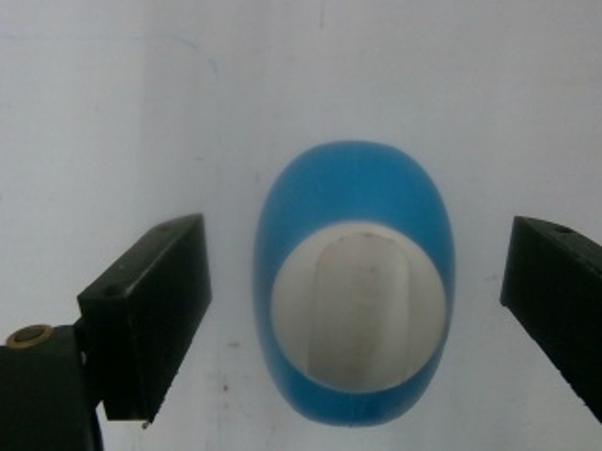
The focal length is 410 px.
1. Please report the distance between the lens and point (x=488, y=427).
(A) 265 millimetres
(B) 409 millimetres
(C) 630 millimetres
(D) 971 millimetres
(A)
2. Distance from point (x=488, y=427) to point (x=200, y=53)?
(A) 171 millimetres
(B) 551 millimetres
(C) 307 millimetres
(C)
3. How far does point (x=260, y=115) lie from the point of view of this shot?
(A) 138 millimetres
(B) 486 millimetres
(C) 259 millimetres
(C)
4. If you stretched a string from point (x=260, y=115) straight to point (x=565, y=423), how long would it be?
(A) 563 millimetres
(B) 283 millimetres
(B)
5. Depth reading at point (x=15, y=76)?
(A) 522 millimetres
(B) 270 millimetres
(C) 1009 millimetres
(B)
